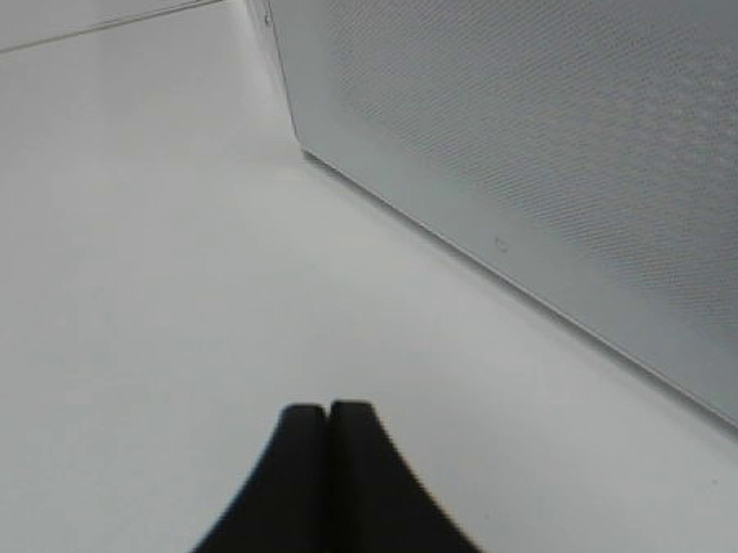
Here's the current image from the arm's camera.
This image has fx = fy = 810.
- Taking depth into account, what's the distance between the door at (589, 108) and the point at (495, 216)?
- Roughly 10.4 centimetres.
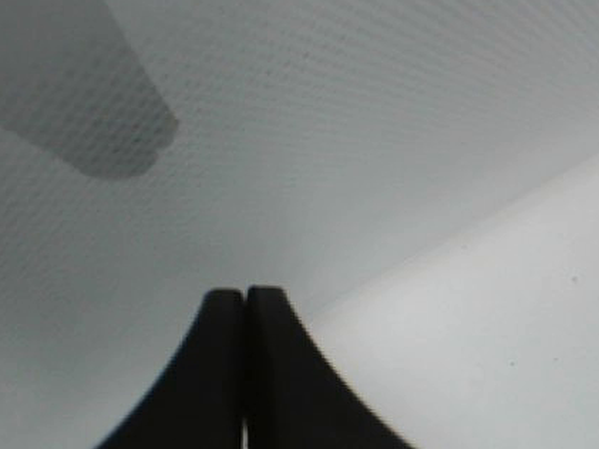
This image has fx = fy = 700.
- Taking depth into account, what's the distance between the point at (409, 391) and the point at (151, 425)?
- Roughly 20.3 centimetres.
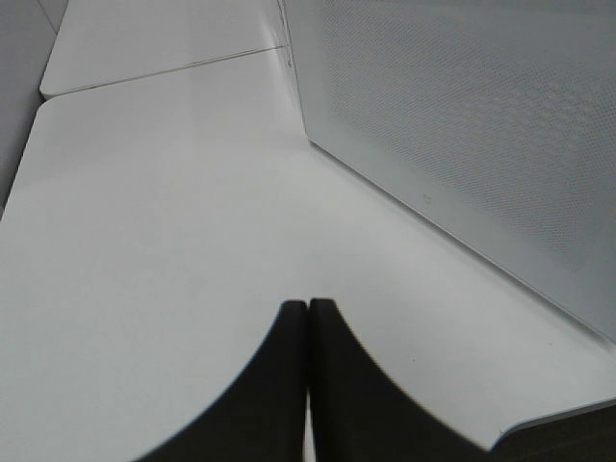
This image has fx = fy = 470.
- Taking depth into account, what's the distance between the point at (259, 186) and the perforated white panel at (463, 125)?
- Roughly 23.9 centimetres.
